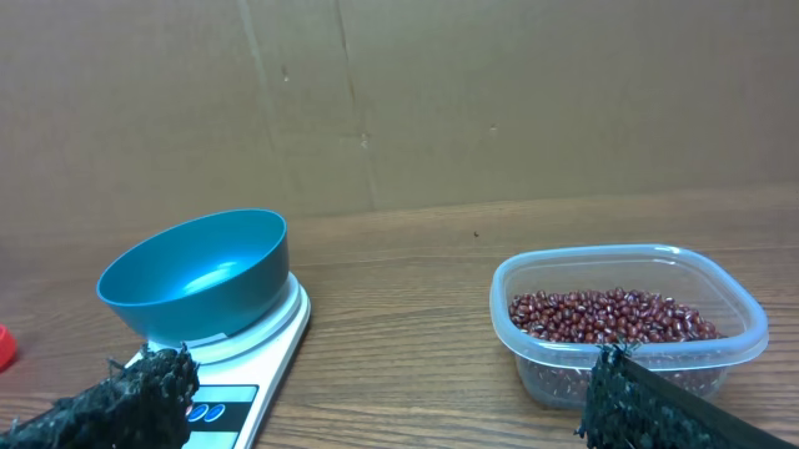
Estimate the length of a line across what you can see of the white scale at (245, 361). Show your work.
True size ~ 7.8 cm
Edge pixels: (196, 342), (280, 381)
Apparent size = sqrt((280 - 196)**2 + (381 - 342)**2) = 93 px
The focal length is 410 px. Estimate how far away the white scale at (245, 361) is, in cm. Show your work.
Depth = focal length * true size / apparent size = 410 * 7.8 / 93 = 34.4 cm
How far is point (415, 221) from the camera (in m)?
0.595
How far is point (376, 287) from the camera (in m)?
0.458
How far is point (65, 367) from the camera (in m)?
0.416
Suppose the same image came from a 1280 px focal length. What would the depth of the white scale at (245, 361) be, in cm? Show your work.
Depth = focal length * true size / apparent size = 1280 * 7.8 / 93 = 107.4 cm
